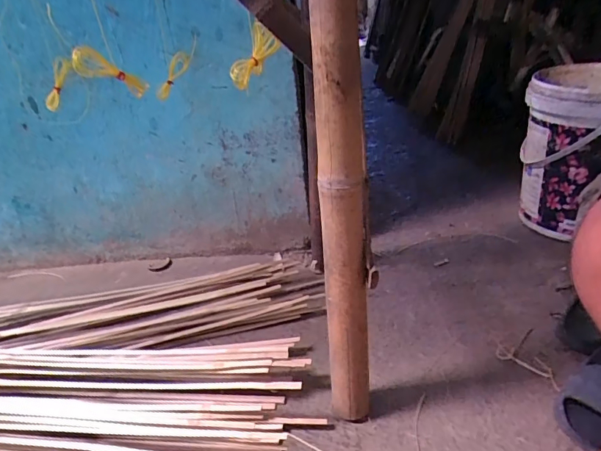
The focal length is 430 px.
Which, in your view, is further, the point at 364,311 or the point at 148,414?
the point at 148,414

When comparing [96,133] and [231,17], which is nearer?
[231,17]

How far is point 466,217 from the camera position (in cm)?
122.8

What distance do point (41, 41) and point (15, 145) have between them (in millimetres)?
260

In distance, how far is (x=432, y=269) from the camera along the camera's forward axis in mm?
1048

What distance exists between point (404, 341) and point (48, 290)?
0.893 m

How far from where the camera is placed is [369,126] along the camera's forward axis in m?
2.164

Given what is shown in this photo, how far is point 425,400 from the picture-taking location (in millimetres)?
725

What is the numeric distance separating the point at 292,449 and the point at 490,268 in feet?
2.103

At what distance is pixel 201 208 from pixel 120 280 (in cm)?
28.4

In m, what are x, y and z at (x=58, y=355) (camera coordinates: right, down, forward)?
(-0.431, 0.232, 0.772)

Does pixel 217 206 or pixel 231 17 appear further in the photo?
pixel 217 206

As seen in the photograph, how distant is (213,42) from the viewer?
2.878ft

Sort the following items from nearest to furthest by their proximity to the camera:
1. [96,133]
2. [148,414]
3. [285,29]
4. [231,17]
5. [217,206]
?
[285,29] → [148,414] → [231,17] → [96,133] → [217,206]

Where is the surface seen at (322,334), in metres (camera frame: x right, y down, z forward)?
(0.044, 0.221, 0.880)

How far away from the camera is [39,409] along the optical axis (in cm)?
72.5

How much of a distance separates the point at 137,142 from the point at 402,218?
76.5cm

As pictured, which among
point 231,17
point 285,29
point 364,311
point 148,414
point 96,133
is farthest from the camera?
point 96,133

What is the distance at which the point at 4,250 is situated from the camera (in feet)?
3.824

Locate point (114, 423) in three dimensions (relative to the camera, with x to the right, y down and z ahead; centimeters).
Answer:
(-29.1, 31.0, 68.0)

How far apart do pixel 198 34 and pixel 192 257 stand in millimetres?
547

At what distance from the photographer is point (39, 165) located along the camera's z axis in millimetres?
1038

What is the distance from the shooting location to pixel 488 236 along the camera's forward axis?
1165mm
